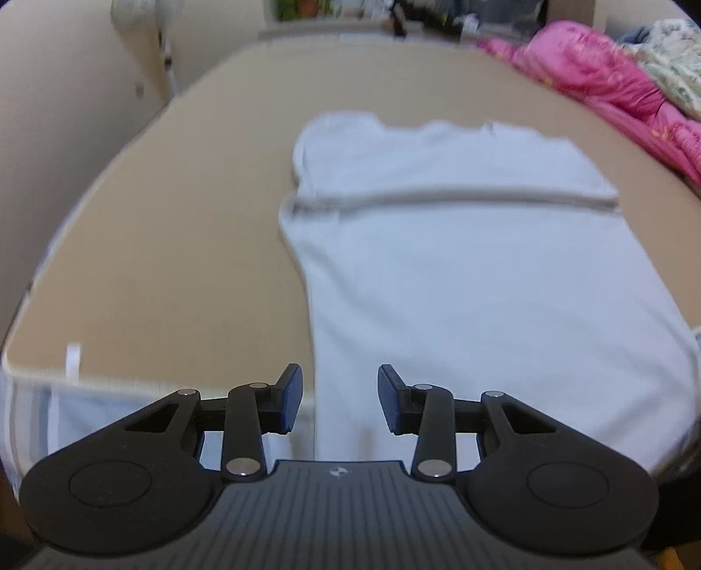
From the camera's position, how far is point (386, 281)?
286 mm

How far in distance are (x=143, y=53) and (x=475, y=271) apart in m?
2.26

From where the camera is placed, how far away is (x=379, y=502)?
0.05m

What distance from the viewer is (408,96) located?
2.071 ft

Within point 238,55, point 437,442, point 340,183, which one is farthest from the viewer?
point 238,55

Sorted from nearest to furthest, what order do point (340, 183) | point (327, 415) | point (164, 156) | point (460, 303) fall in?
point (327, 415), point (460, 303), point (340, 183), point (164, 156)

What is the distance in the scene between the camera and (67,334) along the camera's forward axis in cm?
26.5

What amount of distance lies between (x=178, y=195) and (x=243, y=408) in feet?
1.34

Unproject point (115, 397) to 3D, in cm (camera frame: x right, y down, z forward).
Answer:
(-19.7, 9.0, 22.5)

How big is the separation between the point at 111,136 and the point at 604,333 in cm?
214.6

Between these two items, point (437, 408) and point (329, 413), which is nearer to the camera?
point (437, 408)

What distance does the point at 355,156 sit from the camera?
0.40 metres

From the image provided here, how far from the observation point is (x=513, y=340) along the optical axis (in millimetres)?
249

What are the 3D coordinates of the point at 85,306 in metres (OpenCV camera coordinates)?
(-0.290, 0.015, 0.288)

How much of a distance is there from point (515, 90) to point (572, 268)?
81.0 cm

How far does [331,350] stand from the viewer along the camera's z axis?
0.819 feet

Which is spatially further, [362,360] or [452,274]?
[452,274]

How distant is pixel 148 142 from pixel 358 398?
0.65 m

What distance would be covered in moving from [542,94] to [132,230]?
3.949ft

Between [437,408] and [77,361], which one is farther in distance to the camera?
[77,361]

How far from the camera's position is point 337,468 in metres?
0.06

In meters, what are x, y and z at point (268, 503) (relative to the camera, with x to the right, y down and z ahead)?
(-0.014, 0.039, 0.051)

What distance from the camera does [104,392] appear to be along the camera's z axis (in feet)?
0.74
